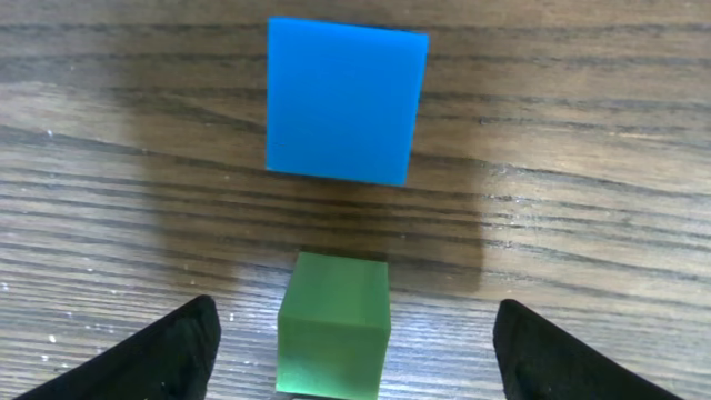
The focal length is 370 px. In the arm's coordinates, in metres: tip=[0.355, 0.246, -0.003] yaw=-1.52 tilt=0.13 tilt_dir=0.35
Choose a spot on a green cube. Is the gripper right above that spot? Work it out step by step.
Green cube: at (332, 322)
Spot straight below the gripper: (354, 315)
Offset right in the picture ≈ -0.004 m
Offset up in the picture ≈ 0.010 m
Picture right, in the arm's axes = (cos(yaw), sin(yaw)) = (cos(-1.52), sin(-1.52)) = (0.051, -0.999)
Picture up, in the arm's axes = (-sin(yaw), cos(yaw)) = (0.999, 0.051)
Move = offset right * picture right + offset up * picture up = -0.004 * (0.051, -0.999) + 0.010 * (0.999, 0.051) = (0.010, 0.005) m
Goal = tip + move = (0.355, 0.246) + (0.010, 0.005) = (0.365, 0.251) m
Distance to move = sqrt(0.010^2 + 0.005^2) = 0.011 m
Lined up (within 0.02 m)? 0.011 < 0.02, so yes
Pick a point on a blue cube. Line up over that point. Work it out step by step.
Blue cube: at (347, 100)
Spot straight below the gripper: (354, 315)
Offset right in the picture ≈ -0.001 m
Offset up in the picture ≈ 0.059 m
Picture right, in the arm's axes = (cos(yaw), sin(yaw)) = (cos(-1.52), sin(-1.52)) = (0.051, -0.999)
Picture up, in the arm's axes = (-sin(yaw), cos(yaw)) = (0.999, 0.051)
Move = offset right * picture right + offset up * picture up = -0.001 * (0.051, -0.999) + 0.059 * (0.999, 0.051) = (0.059, 0.004) m
Goal = tip + move = (0.355, 0.246) + (0.059, 0.004) = (0.414, 0.250) m
Distance to move = sqrt(0.059^2 + 0.004^2) = 0.059 m
Lined up before the move (within 0.02 m)? 0.059 >= 0.02, so no
